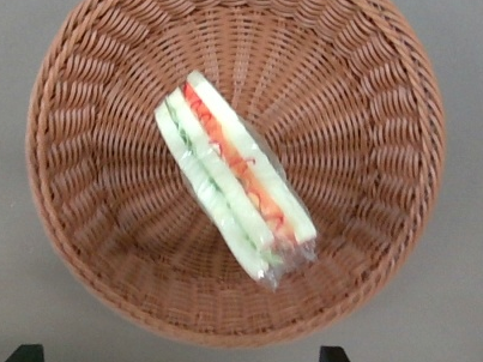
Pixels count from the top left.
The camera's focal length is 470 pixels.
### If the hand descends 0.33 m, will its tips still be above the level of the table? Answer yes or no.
no

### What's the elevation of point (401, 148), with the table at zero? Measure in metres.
It's 0.039 m up.

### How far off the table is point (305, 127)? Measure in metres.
Its height is 0.020 m.

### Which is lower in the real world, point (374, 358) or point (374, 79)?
It's point (374, 358).

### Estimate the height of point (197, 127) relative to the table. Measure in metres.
It's 0.062 m up.

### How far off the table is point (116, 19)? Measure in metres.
It's 0.043 m up.

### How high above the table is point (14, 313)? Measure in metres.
Its height is 0.000 m.

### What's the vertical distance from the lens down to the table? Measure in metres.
It's 0.375 m up.

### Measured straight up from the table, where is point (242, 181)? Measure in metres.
Its height is 0.098 m.

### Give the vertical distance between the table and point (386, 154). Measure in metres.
Its height is 0.027 m.

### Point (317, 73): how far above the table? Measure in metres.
It's 0.016 m up.

